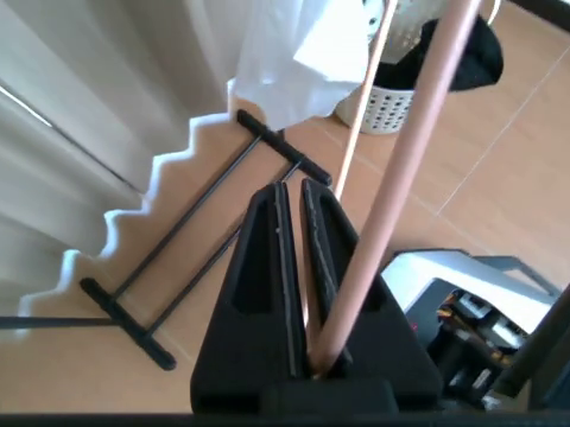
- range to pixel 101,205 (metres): 1.2
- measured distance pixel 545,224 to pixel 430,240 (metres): 0.3
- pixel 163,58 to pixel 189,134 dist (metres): 0.3
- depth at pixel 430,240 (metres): 1.2
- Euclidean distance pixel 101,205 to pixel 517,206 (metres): 1.3
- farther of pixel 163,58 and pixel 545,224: pixel 545,224
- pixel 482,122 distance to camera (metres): 1.3
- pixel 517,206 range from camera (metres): 1.2
